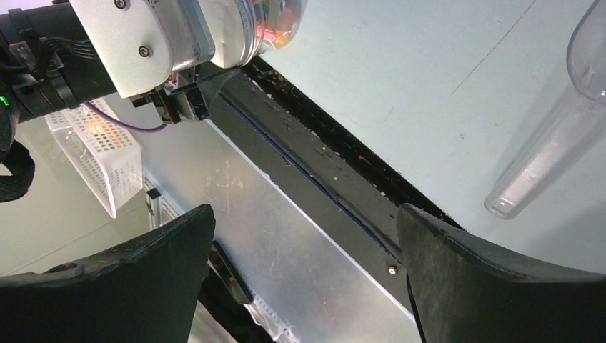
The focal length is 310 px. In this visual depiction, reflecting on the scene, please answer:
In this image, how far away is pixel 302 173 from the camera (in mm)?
396

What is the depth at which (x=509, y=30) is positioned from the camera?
0.669 feet

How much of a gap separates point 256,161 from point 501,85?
31.7cm

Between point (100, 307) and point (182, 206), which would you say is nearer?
point (100, 307)

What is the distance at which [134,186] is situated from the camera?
819 mm

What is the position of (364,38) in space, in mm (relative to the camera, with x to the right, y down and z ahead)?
(52, -118, 271)

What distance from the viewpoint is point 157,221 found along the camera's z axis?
0.862 meters

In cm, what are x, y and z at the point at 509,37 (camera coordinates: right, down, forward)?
(13.8, -9.1, 20.6)

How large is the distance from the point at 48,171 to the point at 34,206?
180 mm

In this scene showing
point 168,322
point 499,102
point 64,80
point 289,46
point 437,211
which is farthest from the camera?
point 289,46

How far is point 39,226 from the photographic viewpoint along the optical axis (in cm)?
142.7

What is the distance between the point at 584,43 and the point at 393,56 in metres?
0.124

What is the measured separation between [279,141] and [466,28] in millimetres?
248

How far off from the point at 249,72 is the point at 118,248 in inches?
13.09

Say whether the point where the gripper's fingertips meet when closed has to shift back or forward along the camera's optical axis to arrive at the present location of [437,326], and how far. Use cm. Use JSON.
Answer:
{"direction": "back", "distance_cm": 4.7}

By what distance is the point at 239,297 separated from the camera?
726 mm

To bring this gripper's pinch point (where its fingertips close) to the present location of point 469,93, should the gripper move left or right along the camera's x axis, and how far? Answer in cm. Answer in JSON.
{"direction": "right", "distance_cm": 12.7}

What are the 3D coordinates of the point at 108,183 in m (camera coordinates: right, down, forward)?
(-0.441, 0.025, 0.682)

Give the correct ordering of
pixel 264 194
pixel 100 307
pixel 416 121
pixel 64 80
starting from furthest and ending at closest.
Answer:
pixel 264 194 > pixel 416 121 > pixel 64 80 > pixel 100 307

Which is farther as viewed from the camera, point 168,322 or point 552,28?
point 552,28

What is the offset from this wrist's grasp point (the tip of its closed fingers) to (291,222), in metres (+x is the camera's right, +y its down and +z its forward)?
(-0.021, 0.059, 0.317)

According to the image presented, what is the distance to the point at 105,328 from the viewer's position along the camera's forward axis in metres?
0.071

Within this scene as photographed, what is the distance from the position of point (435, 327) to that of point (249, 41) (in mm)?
249

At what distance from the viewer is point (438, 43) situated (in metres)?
0.235

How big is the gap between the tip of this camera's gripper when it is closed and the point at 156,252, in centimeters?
7.2

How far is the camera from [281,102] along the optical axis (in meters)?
0.375

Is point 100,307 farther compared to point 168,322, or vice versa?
point 168,322
